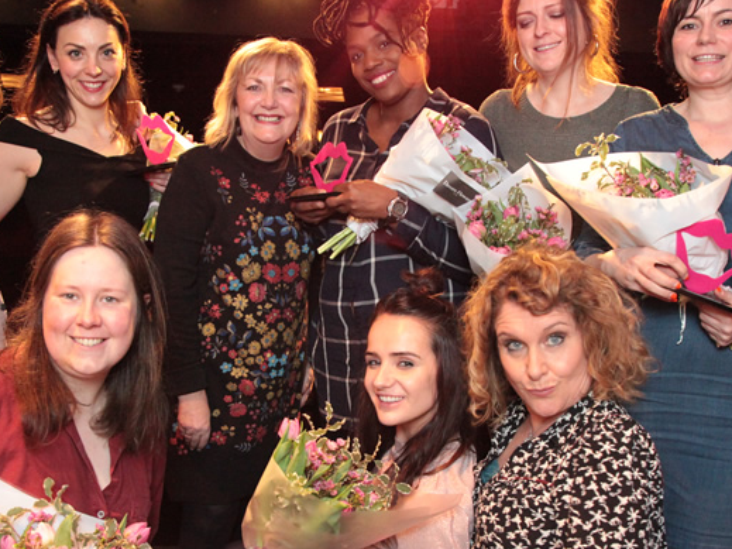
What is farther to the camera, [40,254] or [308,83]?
[308,83]

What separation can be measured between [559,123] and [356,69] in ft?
1.97

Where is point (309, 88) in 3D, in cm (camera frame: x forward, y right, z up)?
(233, -16, 53)

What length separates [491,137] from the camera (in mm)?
2284

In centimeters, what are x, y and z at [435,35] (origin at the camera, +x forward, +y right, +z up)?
(746, 63, 218)

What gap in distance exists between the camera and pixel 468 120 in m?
2.26

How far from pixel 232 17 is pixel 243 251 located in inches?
242

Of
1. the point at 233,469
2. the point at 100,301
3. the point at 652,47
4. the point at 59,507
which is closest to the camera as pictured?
the point at 59,507

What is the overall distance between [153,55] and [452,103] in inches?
256

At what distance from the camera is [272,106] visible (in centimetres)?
223

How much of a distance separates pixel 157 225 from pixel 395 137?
707 mm

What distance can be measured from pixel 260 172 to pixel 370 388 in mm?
723

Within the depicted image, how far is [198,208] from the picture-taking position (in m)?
2.19

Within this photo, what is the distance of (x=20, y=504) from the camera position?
145cm

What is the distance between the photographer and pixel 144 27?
25.2 feet

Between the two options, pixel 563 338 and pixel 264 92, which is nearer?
pixel 563 338

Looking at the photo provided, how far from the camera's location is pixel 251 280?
223cm

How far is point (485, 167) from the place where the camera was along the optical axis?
2135 mm

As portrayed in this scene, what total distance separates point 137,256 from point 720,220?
1.18 meters

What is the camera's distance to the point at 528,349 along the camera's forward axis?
1.69m

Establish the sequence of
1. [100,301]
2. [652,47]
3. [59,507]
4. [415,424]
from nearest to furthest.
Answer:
[59,507]
[100,301]
[415,424]
[652,47]

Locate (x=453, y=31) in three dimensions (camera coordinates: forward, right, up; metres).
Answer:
(7.32, 0.78, 2.18)

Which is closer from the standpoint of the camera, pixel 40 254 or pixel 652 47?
pixel 40 254
